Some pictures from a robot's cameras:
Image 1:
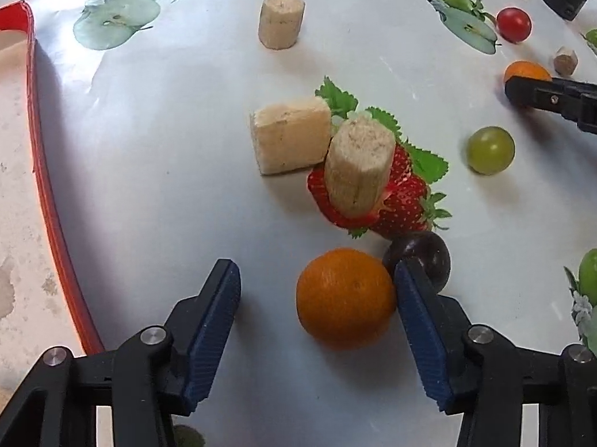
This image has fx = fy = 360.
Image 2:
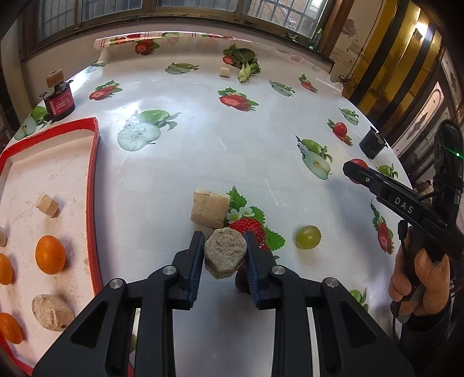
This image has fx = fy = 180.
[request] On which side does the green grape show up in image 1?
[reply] Right.
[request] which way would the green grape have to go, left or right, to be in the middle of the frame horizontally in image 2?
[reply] Left.
